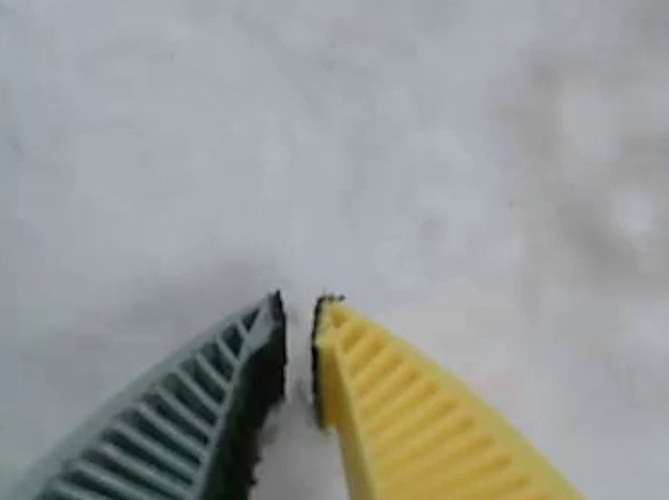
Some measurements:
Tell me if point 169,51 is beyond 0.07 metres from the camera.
Yes
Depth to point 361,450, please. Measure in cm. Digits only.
10.2
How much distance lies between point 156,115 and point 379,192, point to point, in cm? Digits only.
4.3
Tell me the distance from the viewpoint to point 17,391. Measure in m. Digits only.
0.148
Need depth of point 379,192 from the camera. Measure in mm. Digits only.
139
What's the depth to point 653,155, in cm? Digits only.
13.2
